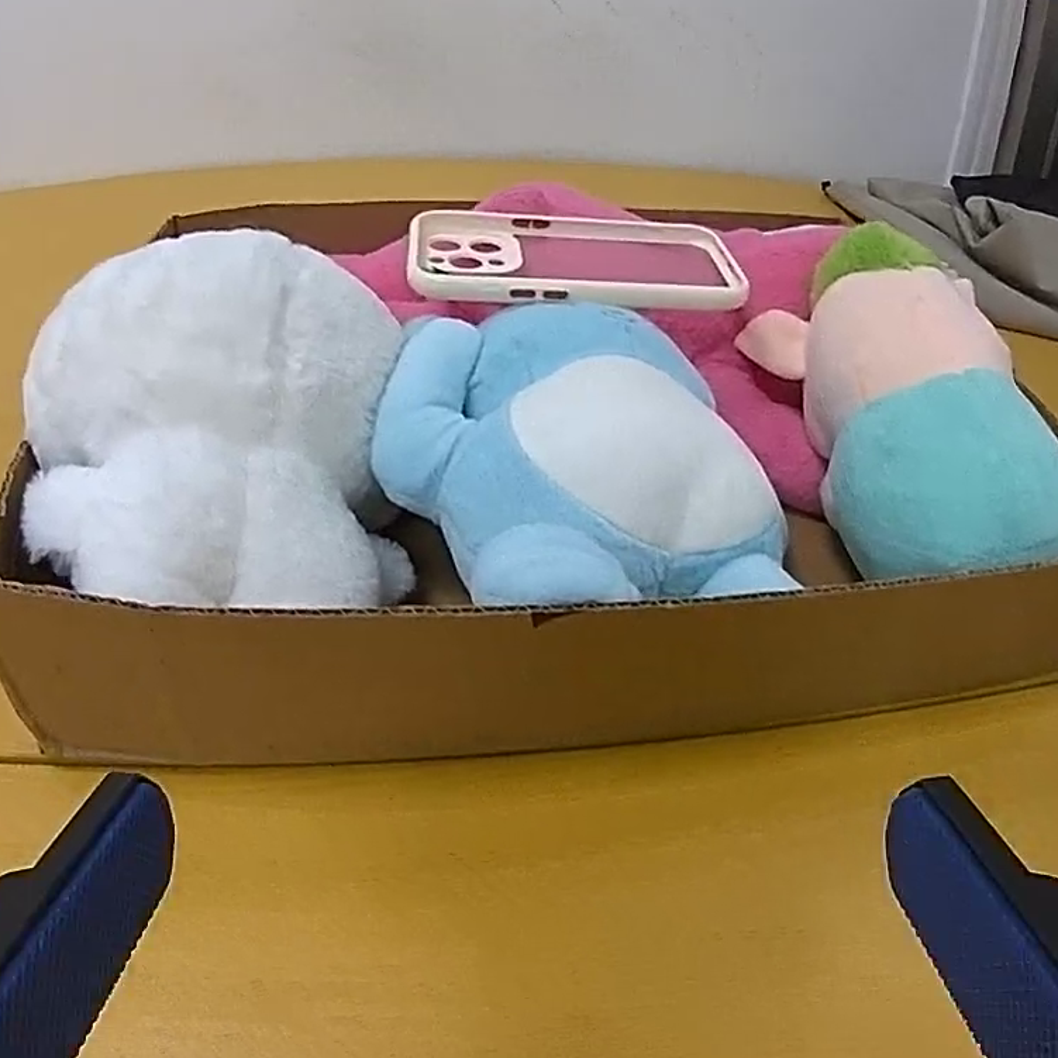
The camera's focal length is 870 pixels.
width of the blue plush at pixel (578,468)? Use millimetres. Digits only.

129

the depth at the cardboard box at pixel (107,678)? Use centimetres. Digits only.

24.1

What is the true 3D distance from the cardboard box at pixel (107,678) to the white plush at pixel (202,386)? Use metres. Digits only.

0.097

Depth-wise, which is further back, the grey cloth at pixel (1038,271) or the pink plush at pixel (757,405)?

grey cloth

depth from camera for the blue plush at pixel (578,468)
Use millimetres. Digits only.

276

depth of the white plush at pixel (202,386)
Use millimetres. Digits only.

265

